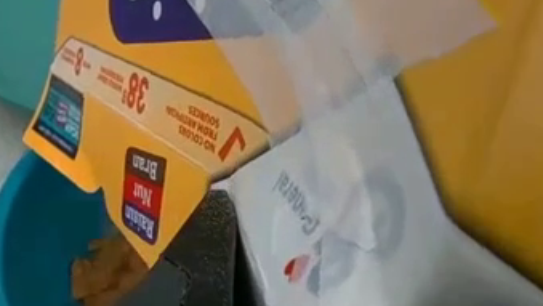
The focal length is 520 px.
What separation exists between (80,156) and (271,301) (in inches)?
3.53

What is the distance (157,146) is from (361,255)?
0.064m

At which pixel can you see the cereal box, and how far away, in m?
(337, 34), 0.078 m

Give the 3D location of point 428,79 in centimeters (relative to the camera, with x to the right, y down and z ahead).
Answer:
(1.9, -0.9, 6.8)

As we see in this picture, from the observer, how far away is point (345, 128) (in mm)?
75

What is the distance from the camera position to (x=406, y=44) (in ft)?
0.229

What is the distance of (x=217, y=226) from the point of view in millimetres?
87

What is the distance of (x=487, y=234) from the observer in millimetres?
69

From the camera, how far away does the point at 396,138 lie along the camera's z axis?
0.071m

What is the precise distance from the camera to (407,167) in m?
0.069

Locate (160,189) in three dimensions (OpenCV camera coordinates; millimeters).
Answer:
(-26, 9, 120)

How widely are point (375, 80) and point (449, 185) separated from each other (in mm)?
16

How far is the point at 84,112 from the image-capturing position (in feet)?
0.459

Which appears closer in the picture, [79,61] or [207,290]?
[207,290]

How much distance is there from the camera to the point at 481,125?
0.215 ft

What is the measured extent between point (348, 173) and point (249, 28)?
0.117ft

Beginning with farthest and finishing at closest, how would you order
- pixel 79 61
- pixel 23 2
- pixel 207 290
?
pixel 23 2 → pixel 79 61 → pixel 207 290
